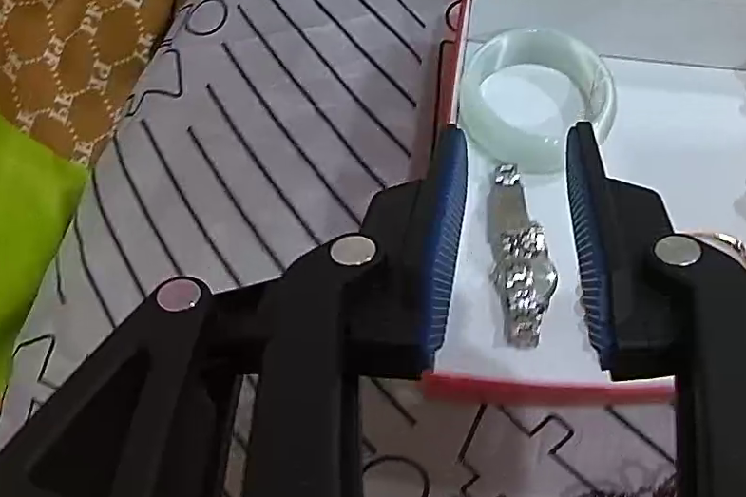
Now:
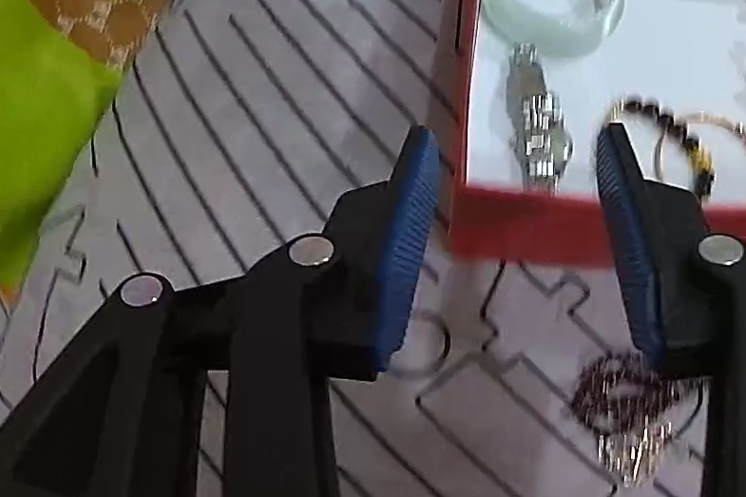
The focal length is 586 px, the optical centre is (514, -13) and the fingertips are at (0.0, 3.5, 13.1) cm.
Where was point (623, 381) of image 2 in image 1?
out of view
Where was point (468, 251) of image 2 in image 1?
[446, 396]
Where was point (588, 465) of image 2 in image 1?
out of view
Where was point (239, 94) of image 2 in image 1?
[198, 215]
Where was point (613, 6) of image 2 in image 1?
[604, 111]
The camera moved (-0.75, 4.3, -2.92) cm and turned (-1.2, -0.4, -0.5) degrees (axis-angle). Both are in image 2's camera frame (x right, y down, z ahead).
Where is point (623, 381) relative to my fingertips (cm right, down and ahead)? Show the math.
Same point in image 1: out of view, so can't triangulate
Estimated depth ≈ 17.5 cm
Right of the camera ≈ 4.0 cm
Down from the camera ≈ 14.3 cm
From the fingertips = (right, down, depth) - fingertips = (4.0, 14.3, 17.5) - (0.0, 3.5, 13.1) = (4.0, 10.8, 4.4) cm
Between the fingers? no
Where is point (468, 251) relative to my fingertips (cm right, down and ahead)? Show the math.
Same point in image 1: (446, 396)
Lens distortion: too large to triangulate
Estimated depth ≈ 19.9 cm
Right of the camera ≈ -1.7 cm
Down from the camera ≈ 9.7 cm
From the fingertips = (right, down, depth) - fingertips = (-1.7, 9.7, 19.9) - (0.0, 3.5, 13.1) = (-1.7, 6.2, 6.8) cm
Between the fingers? no
